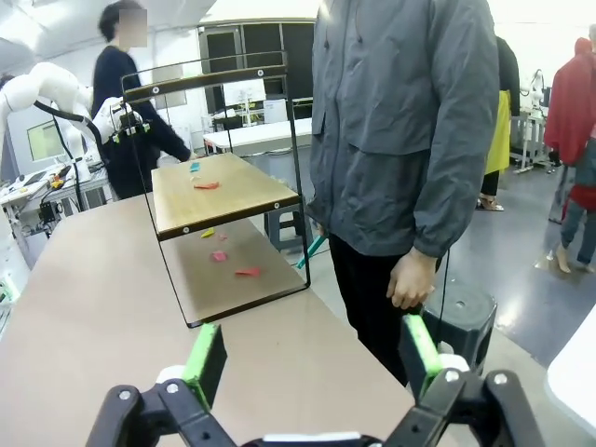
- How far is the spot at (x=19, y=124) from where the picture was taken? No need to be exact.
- approx. 12 ft
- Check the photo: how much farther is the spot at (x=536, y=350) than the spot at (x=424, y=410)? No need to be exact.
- approx. 4 ft
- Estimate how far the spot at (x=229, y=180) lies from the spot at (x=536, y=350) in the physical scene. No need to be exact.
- approx. 5 ft
